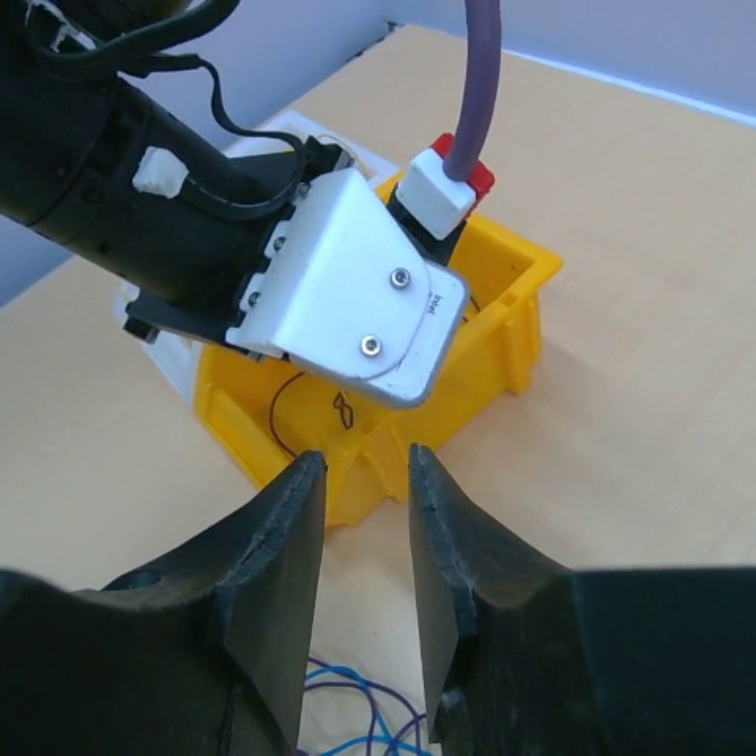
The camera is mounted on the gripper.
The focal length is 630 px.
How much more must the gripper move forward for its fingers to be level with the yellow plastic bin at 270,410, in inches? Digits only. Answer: 5.7
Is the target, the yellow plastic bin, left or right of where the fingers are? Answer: left
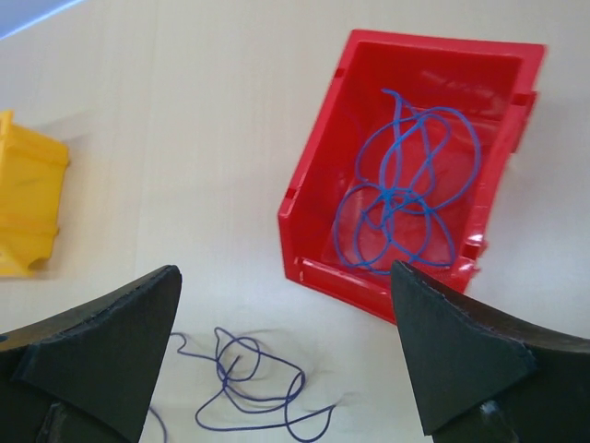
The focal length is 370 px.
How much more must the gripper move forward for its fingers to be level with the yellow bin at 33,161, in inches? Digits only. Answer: 9.5
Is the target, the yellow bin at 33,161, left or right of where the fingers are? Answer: left
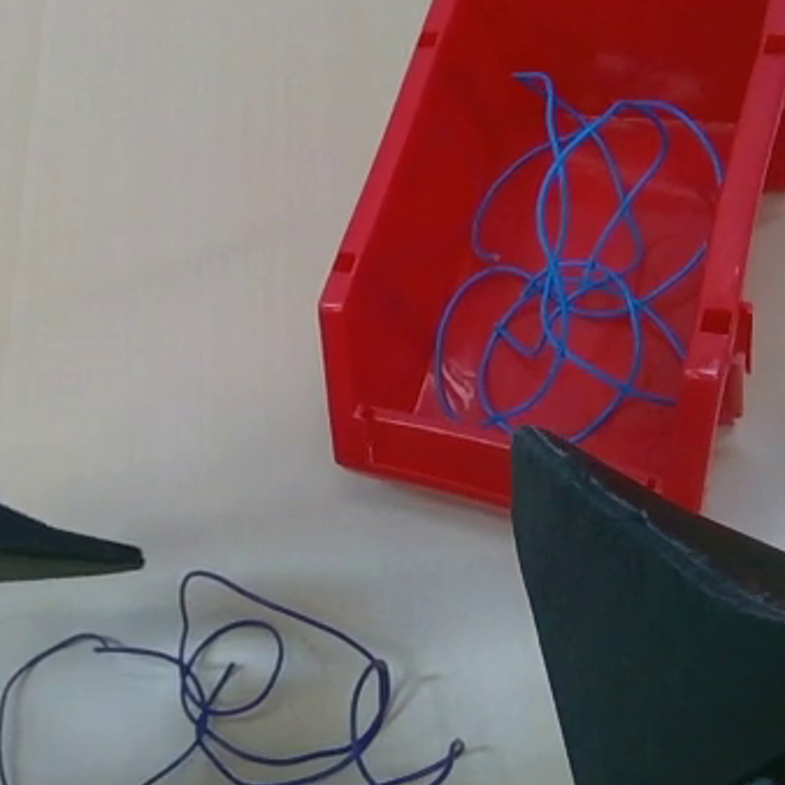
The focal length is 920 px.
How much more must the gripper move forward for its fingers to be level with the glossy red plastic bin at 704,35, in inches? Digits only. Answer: 7.3
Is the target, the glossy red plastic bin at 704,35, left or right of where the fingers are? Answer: right
